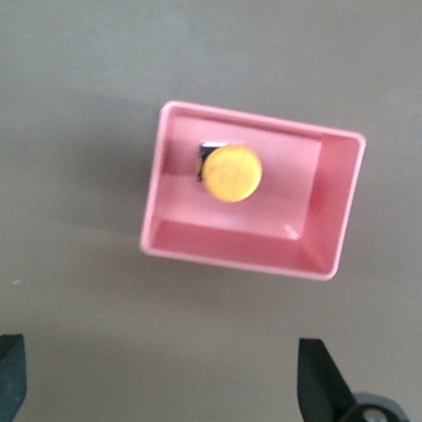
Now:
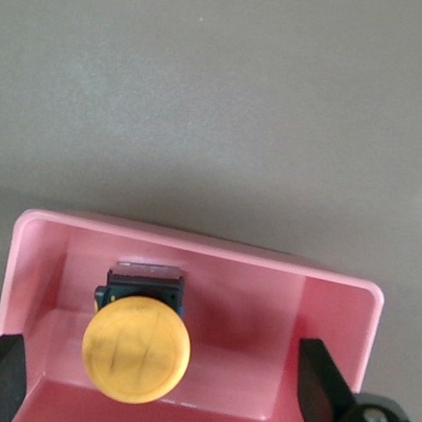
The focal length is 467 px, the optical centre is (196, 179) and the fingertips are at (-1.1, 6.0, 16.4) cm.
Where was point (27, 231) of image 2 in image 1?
[167, 114]
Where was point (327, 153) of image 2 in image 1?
[331, 67]
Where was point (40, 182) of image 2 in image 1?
[152, 94]
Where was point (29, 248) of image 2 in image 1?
[166, 125]
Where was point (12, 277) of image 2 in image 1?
[162, 139]
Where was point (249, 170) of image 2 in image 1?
[282, 80]
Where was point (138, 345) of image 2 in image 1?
[234, 168]
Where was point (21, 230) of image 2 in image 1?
[166, 112]
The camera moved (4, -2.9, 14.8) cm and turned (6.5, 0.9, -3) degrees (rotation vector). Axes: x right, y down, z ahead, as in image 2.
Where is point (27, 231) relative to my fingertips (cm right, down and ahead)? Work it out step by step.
Same point in image 1: (167, 114)
Lens distortion: small
With the camera's turn undone = (167, 114) rotated by (-6.5, -0.9, 3) degrees = (162, 166)
Shift in x = 162 − 27 = 135 px
Pixels from centre = 162 − 196 = -34 px
Depth = (focal length × move right − pixels from centre × move ahead) / shift = (467 × 4 − (-34) × 14.8) / 135 = (1868 − (-503.2)) / 135 = 2371.2 / 135 = 17.6 cm
Right of the camera = (x − centre x) × depth / focal length = (27 − 196) × 17.6 / 467 = -6.4 cm
Down from the camera = (y − centre y) × depth / focal length = (231 − 179) × 17.6 / 467 = 2.0 cm
From the fingertips = (right, down, depth) − fingertips = (-6.4, 2.0, 17.6) − (-1.1, 6.0, 16.4) = (-5.3, -4.0, 1.2) cm
Between the fingers? no
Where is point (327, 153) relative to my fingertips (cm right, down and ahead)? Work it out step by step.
Same point in image 1: (331, 67)
Lens distortion: small
With the camera's turn undone = (331, 67) rotated by (-6.5, -0.9, 3) degrees = (325, 129)
Shift in y = 129 − 153 = -24 px
Pixels from centre = 129 − 179 = -50 px
Depth = (focal length × move down − pixels from centre × move ahead) / shift = (467 × (-2.9) − (-50) × 14.8) / (-24) = (-1354.3 − (-740)) / (-24) = -614.3 / (-24) = 25.6 cm
Right of the camera = (x − centre x) × depth / focal length = (327 − 196) × 25.6 / 467 = 7.2 cm
Down from the camera = (y − centre y) × depth / focal length = (153 − 179) × 25.6 / 467 = -1.4 cm
From the fingertips = (right, down, depth) − fingertips = (7.2, -1.4, 25.6) − (-1.1, 6.0, 16.4) = (8.3, -7.4, 9.2) cm
Between the fingers? no
